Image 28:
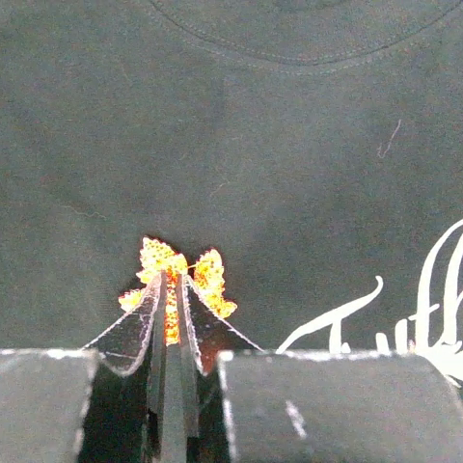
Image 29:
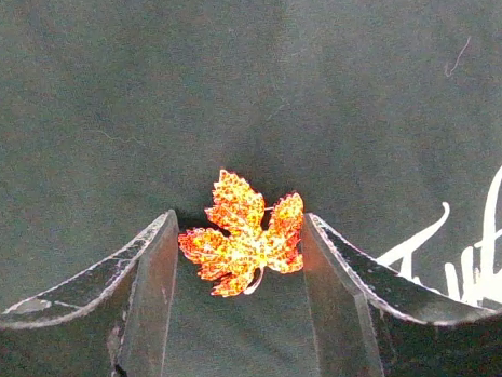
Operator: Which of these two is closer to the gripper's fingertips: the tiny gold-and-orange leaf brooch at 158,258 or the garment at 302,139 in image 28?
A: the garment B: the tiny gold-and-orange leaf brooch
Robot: B
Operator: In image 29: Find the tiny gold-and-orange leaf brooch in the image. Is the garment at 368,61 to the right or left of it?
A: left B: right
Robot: B
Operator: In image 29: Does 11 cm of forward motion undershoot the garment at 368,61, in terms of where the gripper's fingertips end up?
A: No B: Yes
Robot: A
